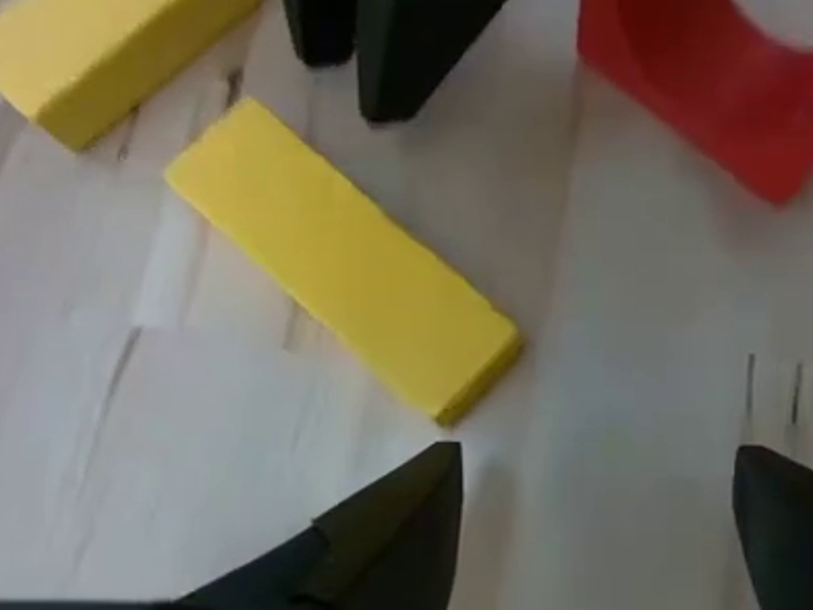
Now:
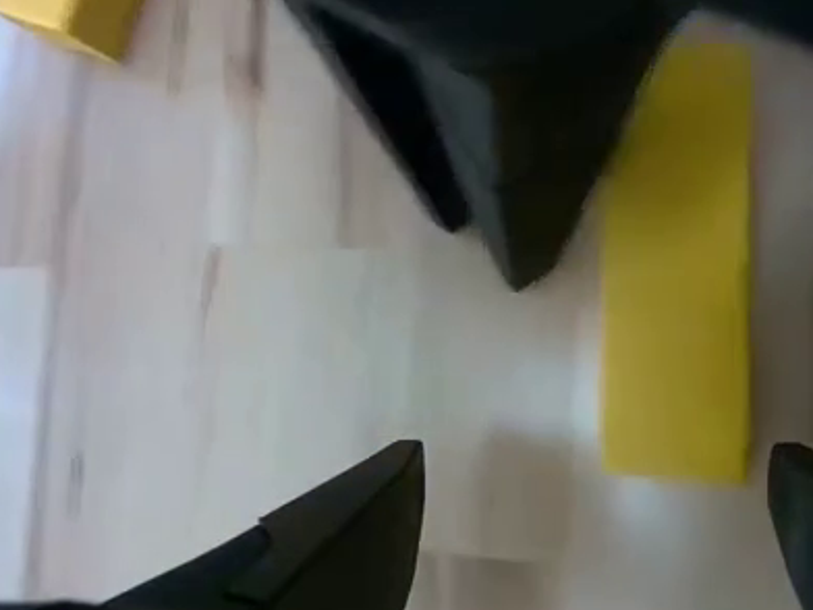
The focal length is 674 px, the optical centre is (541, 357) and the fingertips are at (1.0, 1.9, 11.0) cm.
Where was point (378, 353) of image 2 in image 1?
[309, 462]
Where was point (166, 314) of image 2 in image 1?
[63, 389]
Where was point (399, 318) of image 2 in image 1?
[337, 429]
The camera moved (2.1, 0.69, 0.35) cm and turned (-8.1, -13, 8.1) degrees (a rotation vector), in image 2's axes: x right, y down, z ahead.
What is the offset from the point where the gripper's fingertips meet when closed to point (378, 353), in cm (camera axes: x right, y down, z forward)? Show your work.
In image 1: (309, 462)
Lens distortion: small
With the camera's turn undone = (309, 462) rotated by (8.1, 13, -8.1) degrees = (481, 382)
Shift in x = 481 − 378 = 103 px
Pixels from centre = 481 − 541 = -60 px
Depth = (focal length × move right − pixels from centre × move ahead) ÷ shift = (674 × 2.1 − (-60) × 0.35) ÷ 103 = (1415.4 − (-21)) ÷ 103 = 1436.4 ÷ 103 = 13.9 cm
Right of the camera = (x − centre x) × depth ÷ focal length = (378 − 541) × 13.9 ÷ 674 = -3.4 cm
Down from the camera = (y − centre y) × depth ÷ focal length = (353 − 357) × 13.9 ÷ 674 = -0.1 cm
From the fingertips = (right, down, depth) − fingertips = (-3.4, -0.1, 13.9) − (1.0, 1.9, 11.0) = (-4.4, -2.0, 2.9) cm
Between the fingers? no
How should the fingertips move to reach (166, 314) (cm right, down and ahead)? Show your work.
In image 1: (63, 389)
Lens distortion: small
With the camera's turn undone = (63, 389) rotated by (8.1, 13, -8.1) degrees = (266, 344)
Shift in x = 266 − 166 = 100 px
Pixels from centre = 266 − 541 = -275 px
Depth = (focal length × move right − pixels from centre × move ahead) ÷ shift = (674 × 2.1 − (-275) × 0.35) ÷ 100 = (1415.4 − (-96.25)) ÷ 100 = 1511.65 ÷ 100 = 15.1 cm
Right of the camera = (x − centre x) × depth ÷ focal length = (166 − 541) × 15.1 ÷ 674 = -8.4 cm
Down from the camera = (y − centre y) × depth ÷ focal length = (314 − 357) × 15.1 ÷ 674 = -1.0 cm
From the fingertips = (right, down, depth) − fingertips = (-8.4, -1.0, 15.1) − (1.0, 1.9, 11.0) = (-9.4, -2.9, 4.1) cm
Between the fingers? no
